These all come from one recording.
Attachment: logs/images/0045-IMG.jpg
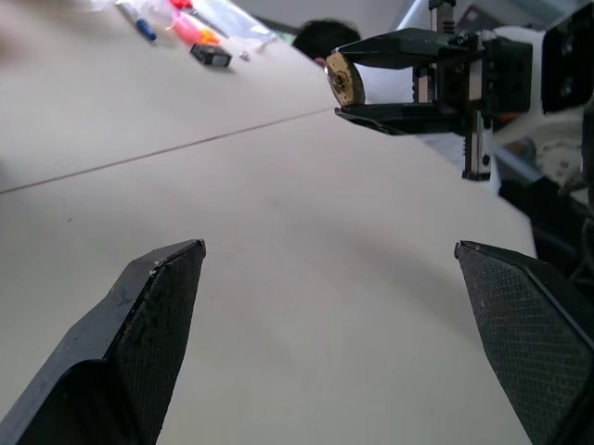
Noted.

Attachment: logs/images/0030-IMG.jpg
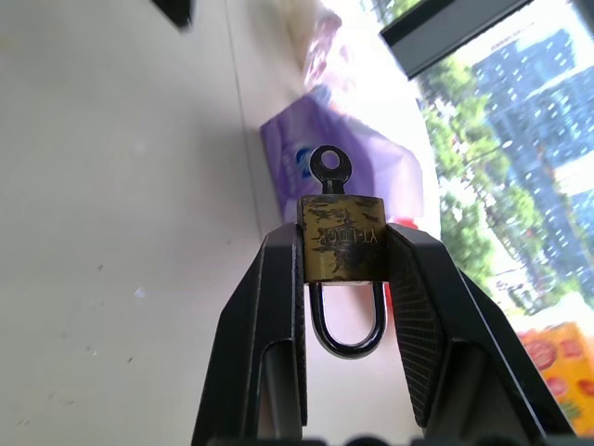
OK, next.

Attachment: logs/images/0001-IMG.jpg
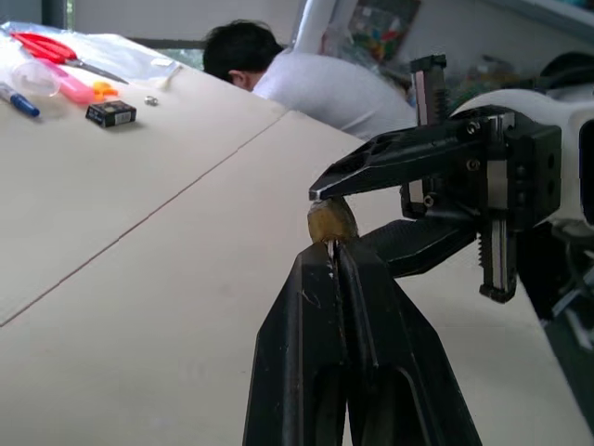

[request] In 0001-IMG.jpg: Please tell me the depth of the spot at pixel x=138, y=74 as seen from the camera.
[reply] 0.574 m
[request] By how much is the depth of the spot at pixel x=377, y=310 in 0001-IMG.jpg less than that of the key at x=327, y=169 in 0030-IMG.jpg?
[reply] 0.046 m
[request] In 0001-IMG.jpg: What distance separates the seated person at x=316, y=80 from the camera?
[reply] 0.768 m
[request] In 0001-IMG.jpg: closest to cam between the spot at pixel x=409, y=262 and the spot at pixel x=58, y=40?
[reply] The spot at pixel x=409, y=262
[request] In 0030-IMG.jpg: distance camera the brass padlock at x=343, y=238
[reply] 0.097 m
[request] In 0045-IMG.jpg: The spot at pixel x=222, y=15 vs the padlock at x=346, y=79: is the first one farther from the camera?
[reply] Yes
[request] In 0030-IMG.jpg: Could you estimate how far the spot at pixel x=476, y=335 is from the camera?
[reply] 0.060 m
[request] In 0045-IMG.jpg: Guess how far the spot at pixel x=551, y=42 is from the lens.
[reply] 0.193 m
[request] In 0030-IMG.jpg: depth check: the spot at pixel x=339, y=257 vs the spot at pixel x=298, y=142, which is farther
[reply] The spot at pixel x=298, y=142
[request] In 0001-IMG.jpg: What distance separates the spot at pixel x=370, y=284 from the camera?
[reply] 0.071 m
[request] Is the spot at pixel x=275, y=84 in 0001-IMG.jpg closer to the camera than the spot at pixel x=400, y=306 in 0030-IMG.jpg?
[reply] No
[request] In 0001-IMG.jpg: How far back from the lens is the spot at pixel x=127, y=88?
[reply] 0.515 m
